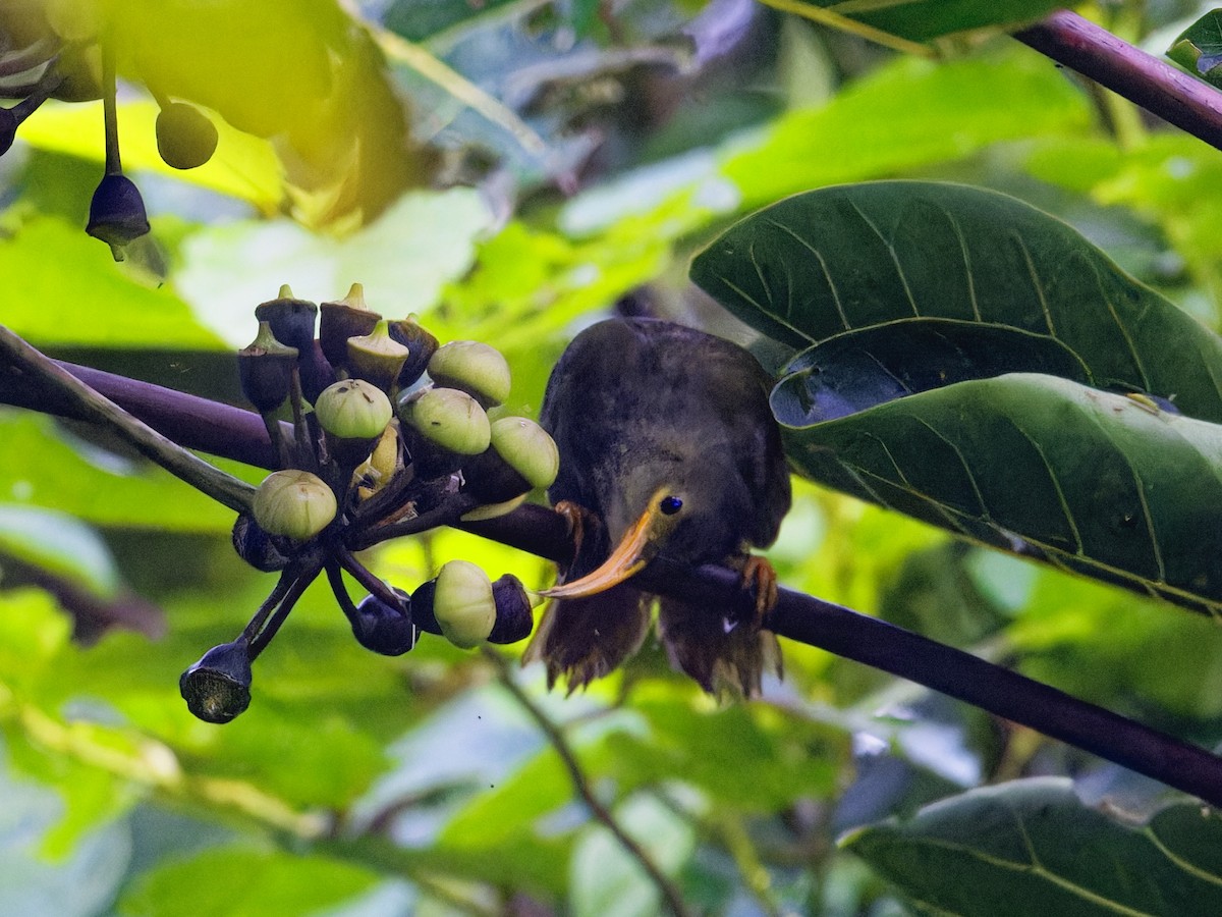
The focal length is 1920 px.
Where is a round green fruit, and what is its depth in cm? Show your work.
Location: (463, 604)
Opposite edges: (457, 560), (470, 648)
Apparent size = √((470 - 457)² + (648 - 560)²) = 89 px
Actual size ≈ 1.9 cm
Depth = focal length · actual size / apparent size = 1920 · 1.9 / 89 = 41.0 cm
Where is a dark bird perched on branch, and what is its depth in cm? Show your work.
Location: (661, 499)
Opposite edges: (654, 319), (676, 664)
Apparent size = √((676 - 654)² + (664 - 319)²) = 346 px
Actual size ≈ 9.7 cm
Depth = focal length · actual size / apparent size = 1920 · 9.7 / 346 = 53.8 cm
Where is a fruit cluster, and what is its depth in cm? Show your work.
Location: (374, 478)
Opposite edges: (227, 720), (414, 320)
Apparent size = √((414 - 227)² + (720 - 320)²) = 442 px
Actual size ≈ 9.6 cm
Depth = focal length · actual size / apparent size = 1920 · 9.6 / 442 = 41.7 cm
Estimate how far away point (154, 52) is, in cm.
40.4
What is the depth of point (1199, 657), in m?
0.74
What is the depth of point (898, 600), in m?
0.79
